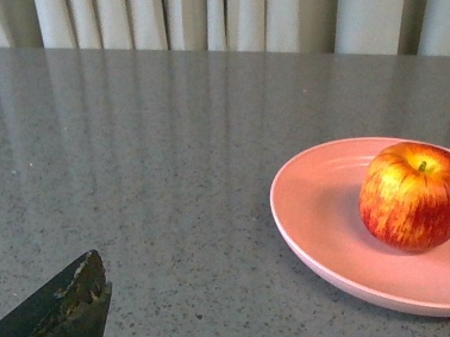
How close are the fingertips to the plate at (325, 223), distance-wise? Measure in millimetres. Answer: About 256 mm straight-line.
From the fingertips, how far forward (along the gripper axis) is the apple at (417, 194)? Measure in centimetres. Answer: 16.3 cm in the pointing direction.
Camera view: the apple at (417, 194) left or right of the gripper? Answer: Looks like right.
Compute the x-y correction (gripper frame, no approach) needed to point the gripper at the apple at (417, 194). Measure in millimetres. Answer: It's 92 mm right and 96 mm down.
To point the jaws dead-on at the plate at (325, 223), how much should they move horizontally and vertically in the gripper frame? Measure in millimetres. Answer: Shift 45 mm right and 149 mm down.
